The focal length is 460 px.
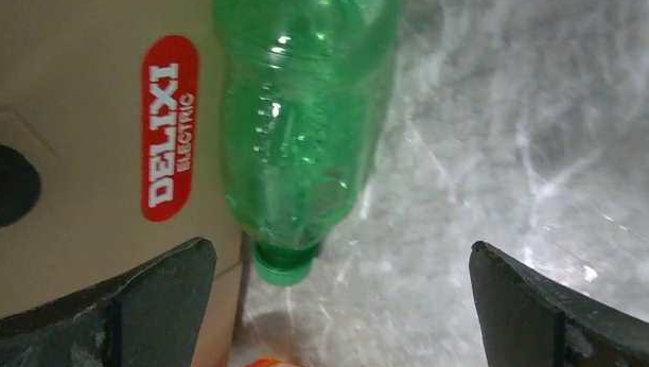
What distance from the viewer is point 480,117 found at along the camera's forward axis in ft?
0.571

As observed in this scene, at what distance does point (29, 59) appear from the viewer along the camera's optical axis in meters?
0.124

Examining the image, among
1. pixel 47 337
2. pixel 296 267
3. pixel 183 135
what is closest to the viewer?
pixel 47 337

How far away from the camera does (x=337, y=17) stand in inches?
5.61

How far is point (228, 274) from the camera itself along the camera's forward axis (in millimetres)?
266

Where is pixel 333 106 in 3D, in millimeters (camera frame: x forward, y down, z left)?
(163, -27, -4)

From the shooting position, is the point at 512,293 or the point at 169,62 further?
the point at 169,62

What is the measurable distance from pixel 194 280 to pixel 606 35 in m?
0.149

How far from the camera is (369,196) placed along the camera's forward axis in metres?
0.217

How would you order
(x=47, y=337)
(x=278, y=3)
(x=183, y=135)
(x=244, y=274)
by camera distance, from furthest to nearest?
(x=244, y=274), (x=183, y=135), (x=278, y=3), (x=47, y=337)

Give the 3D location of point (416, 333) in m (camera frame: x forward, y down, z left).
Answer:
(0.226, 0.076, -0.047)

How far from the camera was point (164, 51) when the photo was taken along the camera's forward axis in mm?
163

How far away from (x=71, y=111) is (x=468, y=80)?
135mm

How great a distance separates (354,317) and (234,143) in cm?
12.4

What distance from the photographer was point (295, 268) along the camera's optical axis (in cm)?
22.8

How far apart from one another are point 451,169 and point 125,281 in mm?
131

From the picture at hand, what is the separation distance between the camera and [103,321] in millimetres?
89

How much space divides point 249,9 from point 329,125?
4.7cm

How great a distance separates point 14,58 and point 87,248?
0.073 m

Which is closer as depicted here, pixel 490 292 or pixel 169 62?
pixel 490 292

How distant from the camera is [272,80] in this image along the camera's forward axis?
6.01 inches

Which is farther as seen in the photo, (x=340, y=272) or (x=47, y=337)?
(x=340, y=272)

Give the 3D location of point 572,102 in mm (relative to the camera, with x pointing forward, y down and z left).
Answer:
(153, -28, -86)
